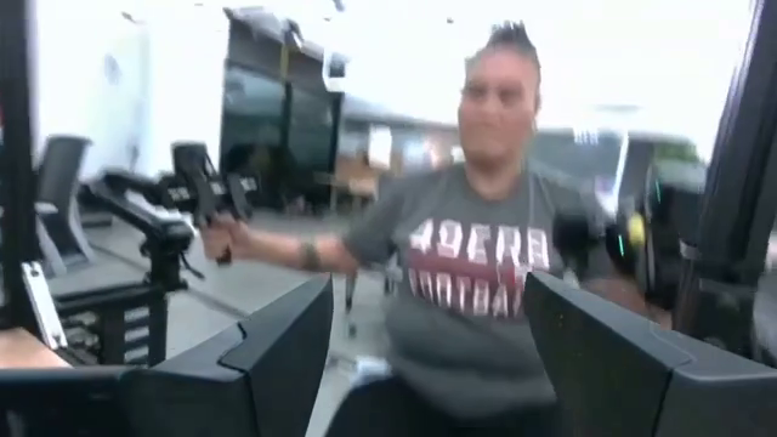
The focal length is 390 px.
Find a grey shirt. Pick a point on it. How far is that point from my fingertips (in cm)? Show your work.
Where the fingertips would meet: pixel (428, 291), depth: about 11.0 cm
Grey shirt: pixel (468, 242), depth: about 69.8 cm
Ahead = object depth - fingertip depth = 69.8 - 11.0 = 58.8 cm
Right of the fingertips: about 12.4 cm
Down from the fingertips: about 1.6 cm
Distance = sqrt(ahead^2 + right^2 + down^2) = sqrt(58.8^2 + 12.4^2 + 1.6^2) = 60.1 cm
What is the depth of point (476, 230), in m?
0.699
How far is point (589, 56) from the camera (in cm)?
358.8
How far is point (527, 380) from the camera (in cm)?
70.4
